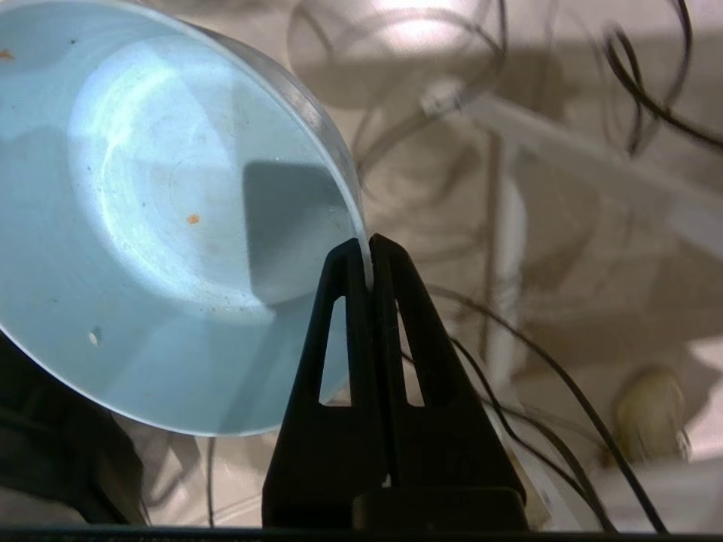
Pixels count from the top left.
Query: Quick one: depth of the blue dish @ (x=129, y=218)? No need to be exact.
Result: About 16 cm.
Query: Out of the surface at (x=47, y=476) and the surface at (x=129, y=108), which is closer in?
Result: The surface at (x=129, y=108).
Query: How far from the camera would you say the surface at (x=35, y=65) is? No need to be exact.
Result: About 11 cm.
Query: Distance from the blue dish @ (x=129, y=218) to the surface at (x=460, y=280)? No need to be exact.
Result: About 60 cm.
